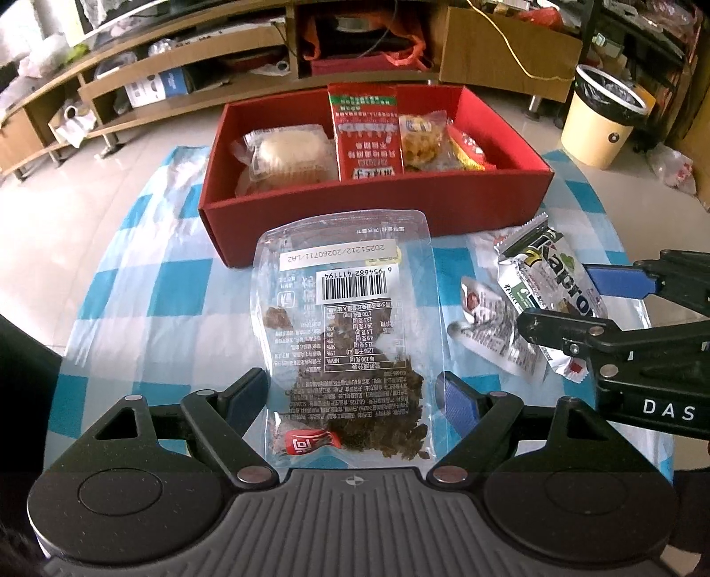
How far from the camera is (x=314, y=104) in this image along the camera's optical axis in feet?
1.064

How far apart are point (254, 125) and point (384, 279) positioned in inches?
11.37

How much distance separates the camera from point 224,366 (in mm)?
223

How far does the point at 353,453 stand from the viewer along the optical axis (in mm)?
131

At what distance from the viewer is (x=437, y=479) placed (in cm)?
5.8

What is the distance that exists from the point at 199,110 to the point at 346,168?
3.454 ft

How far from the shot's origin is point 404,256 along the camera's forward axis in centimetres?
15.3

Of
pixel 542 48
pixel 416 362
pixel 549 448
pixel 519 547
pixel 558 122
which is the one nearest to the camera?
pixel 519 547

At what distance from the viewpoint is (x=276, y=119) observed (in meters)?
0.328

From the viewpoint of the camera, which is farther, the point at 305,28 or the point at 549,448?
the point at 305,28

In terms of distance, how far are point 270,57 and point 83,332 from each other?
1.001 metres

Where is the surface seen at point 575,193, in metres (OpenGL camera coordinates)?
(0.269, 0.129, -0.324)

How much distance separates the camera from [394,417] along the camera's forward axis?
0.133m

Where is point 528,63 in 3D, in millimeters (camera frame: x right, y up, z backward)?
(493, 670, -666)

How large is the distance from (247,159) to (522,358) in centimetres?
27.5

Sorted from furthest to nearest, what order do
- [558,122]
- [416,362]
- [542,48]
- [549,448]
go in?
[558,122] > [542,48] > [416,362] > [549,448]

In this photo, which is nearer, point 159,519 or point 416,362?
point 159,519

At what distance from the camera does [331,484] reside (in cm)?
5.7

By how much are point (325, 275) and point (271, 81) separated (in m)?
0.933

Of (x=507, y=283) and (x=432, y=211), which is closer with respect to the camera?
(x=507, y=283)

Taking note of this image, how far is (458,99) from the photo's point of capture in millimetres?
343

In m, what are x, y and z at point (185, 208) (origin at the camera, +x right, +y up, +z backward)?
(-0.178, 0.096, -0.308)

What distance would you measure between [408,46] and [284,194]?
0.854 metres
